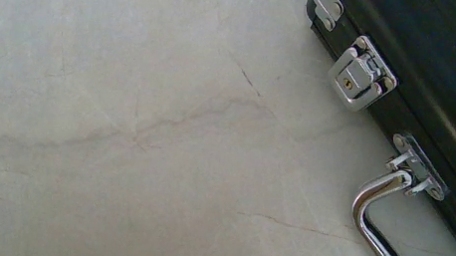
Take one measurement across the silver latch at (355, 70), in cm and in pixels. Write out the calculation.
Real size ≈ 2.5 cm
Edges: (344, 53), (375, 99)
Apparent size = √((375 − 344)² + (99 − 53)²) = 55 px
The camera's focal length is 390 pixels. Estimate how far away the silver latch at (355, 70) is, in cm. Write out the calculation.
Depth = focal length × real size / apparent size = 390 × 2.5 / 55 = 17.7 cm
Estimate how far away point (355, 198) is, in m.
0.193
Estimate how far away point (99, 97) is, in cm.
21.0
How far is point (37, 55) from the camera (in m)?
0.213
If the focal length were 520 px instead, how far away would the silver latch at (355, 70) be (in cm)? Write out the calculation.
Depth = focal length × real size / apparent size = 520 × 2.5 / 55 = 23.6 cm
